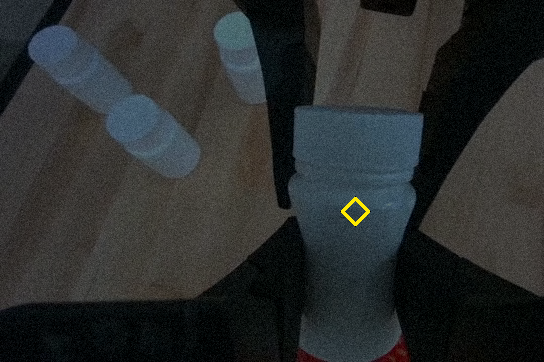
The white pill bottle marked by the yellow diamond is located 3.3 cm from the end effector's fingertips.
